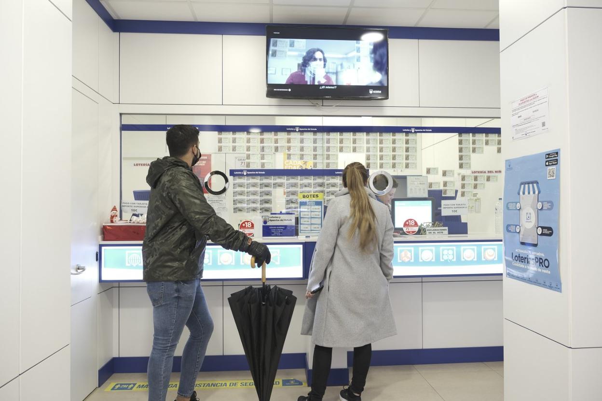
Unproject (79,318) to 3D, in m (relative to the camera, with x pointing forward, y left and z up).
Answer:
(2.70, 1.61, -0.86)

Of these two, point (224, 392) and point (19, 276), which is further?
point (224, 392)

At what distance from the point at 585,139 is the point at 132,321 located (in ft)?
11.3

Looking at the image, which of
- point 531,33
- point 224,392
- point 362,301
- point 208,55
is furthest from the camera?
point 208,55

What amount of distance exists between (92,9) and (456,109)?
10.7 feet

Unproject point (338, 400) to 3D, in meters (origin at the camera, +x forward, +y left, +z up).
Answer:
(2.74, -0.27, -1.47)

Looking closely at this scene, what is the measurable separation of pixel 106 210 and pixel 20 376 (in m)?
2.34

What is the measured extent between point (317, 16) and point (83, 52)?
1956mm

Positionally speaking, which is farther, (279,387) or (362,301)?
(279,387)

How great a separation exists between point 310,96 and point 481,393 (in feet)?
9.23

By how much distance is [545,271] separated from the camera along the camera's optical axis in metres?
1.44

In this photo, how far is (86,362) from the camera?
9.14ft

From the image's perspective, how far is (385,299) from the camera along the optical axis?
2521 mm

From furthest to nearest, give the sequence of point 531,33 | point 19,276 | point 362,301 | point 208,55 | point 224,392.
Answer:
point 208,55 > point 224,392 > point 362,301 > point 531,33 > point 19,276

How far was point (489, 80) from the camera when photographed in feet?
11.9

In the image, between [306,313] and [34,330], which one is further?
[306,313]

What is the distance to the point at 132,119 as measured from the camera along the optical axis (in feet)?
11.2

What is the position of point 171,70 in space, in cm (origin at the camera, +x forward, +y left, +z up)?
(337, 117, 118)

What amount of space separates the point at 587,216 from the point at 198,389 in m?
2.82

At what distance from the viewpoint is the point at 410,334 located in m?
3.45

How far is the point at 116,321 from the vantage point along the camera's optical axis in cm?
329

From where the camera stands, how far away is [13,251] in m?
1.07

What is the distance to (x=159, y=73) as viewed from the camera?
3.37m
